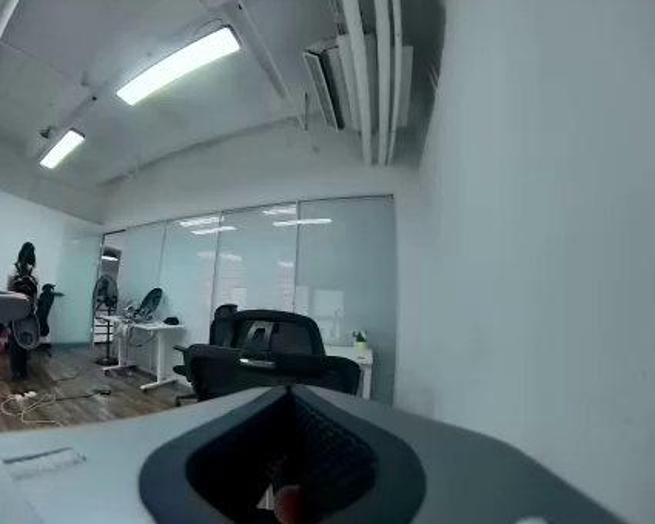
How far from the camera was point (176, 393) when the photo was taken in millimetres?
2083

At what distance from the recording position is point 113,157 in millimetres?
2715

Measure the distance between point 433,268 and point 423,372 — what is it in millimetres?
957

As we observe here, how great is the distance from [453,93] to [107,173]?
16.489 feet

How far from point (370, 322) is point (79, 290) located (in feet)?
15.929

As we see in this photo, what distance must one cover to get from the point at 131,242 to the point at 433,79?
4.457 meters

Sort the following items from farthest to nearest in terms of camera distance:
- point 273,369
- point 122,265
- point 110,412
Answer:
point 122,265 > point 110,412 > point 273,369

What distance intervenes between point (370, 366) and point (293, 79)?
2.779 m

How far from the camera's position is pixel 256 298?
250.6cm

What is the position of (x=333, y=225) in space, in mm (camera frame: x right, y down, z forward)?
(69, -388, 2502)

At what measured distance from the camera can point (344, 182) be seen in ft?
8.381

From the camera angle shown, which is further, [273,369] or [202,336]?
[202,336]

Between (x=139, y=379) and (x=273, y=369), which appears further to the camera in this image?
(x=139, y=379)

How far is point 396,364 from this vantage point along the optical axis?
6.857ft

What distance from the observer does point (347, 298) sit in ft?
7.654

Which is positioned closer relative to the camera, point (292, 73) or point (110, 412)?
point (110, 412)

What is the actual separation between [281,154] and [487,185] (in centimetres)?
245.2

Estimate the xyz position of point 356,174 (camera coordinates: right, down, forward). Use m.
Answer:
(0.336, -0.964, 2.544)

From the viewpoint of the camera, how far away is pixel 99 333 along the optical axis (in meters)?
2.945

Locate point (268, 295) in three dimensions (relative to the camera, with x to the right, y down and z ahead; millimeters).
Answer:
(-640, 364, 2489)

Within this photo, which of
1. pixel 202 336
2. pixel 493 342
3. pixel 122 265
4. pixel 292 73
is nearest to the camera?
pixel 493 342

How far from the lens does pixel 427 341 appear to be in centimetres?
206.8

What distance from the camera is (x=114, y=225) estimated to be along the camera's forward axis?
326.3 cm
